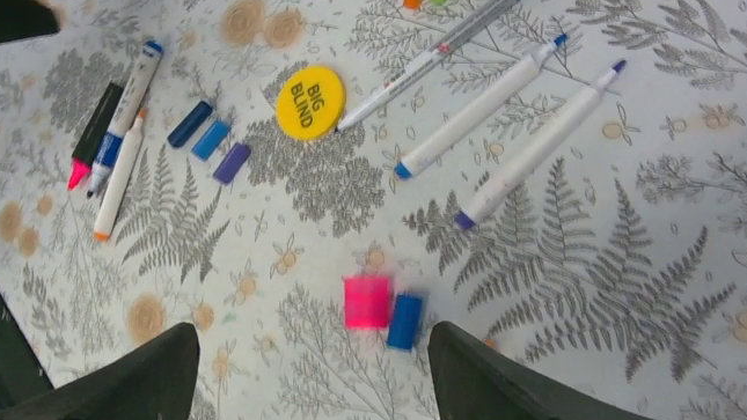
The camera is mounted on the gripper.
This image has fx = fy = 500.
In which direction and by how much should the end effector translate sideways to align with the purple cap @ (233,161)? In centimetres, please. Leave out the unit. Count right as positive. -6
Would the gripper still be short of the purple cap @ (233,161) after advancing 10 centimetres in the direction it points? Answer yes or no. yes
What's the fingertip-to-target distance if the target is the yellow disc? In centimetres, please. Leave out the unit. 22
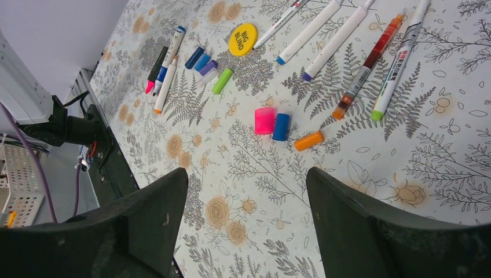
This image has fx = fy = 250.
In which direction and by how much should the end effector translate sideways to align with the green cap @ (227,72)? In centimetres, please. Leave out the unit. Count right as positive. -3
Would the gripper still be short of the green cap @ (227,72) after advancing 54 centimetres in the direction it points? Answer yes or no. no
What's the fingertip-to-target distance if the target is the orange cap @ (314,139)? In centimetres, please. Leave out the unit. 14
